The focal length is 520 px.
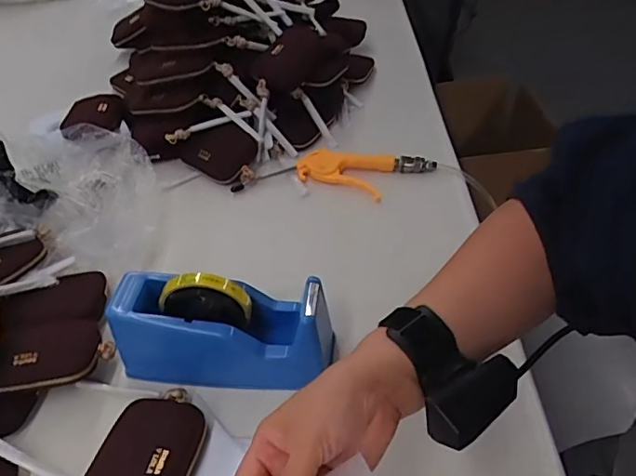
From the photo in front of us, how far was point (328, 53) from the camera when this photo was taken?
947 millimetres

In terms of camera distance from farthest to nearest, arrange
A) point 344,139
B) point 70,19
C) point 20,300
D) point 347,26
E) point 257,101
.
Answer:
point 70,19
point 347,26
point 344,139
point 257,101
point 20,300

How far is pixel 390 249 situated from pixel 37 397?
0.435 meters

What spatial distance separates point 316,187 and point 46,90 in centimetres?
118.7

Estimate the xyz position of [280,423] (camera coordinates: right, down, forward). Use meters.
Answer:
(-0.025, 0.123, 0.344)

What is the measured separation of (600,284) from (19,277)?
57.2 centimetres

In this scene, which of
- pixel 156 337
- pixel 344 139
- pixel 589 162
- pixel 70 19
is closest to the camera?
pixel 589 162

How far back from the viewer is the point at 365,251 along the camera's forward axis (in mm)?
689

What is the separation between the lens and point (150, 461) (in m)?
0.422

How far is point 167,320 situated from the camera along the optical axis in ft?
1.535

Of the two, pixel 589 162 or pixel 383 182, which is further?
pixel 383 182

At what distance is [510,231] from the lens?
1.274 feet

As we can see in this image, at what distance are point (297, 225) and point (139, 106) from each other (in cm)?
32.2

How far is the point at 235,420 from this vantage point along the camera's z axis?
49.9 centimetres

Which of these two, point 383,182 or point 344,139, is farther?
point 344,139

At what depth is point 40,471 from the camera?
44.4 cm

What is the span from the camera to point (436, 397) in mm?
336

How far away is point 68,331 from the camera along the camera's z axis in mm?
524

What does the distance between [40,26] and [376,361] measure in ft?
4.875

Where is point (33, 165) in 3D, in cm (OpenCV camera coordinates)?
(-41.9, -10.7, 76.3)

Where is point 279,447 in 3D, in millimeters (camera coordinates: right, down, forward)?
(-25, 137, 339)

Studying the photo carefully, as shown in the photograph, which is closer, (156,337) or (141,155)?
(156,337)

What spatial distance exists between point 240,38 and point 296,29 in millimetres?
136
